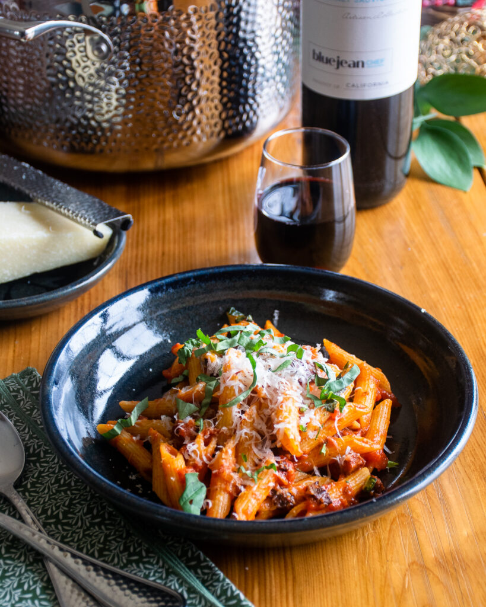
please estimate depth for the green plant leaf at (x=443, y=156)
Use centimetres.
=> 79.9 centimetres.
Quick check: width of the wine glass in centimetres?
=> 6.2 centimetres.
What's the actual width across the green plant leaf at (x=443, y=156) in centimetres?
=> 3.7 centimetres.
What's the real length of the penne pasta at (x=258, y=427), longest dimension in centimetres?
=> 14.8 centimetres.
